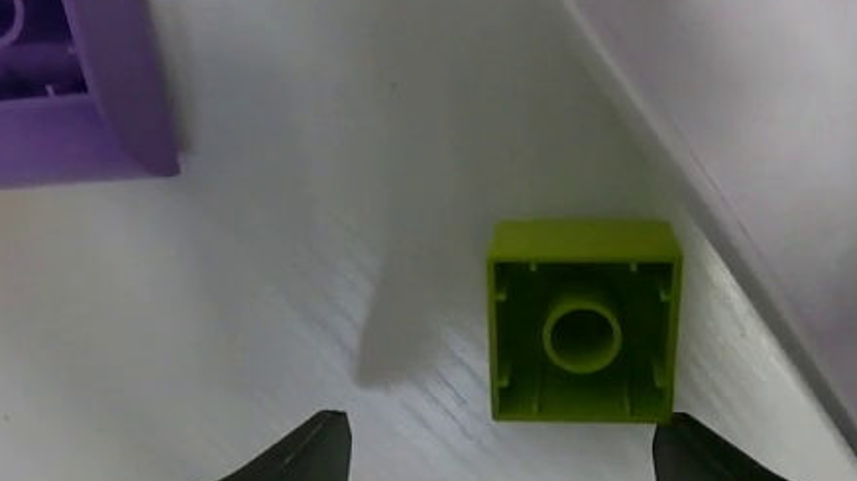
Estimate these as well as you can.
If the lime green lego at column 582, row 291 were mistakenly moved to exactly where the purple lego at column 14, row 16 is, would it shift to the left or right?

Left

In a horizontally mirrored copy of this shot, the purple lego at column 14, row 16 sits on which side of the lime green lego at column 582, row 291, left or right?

Right

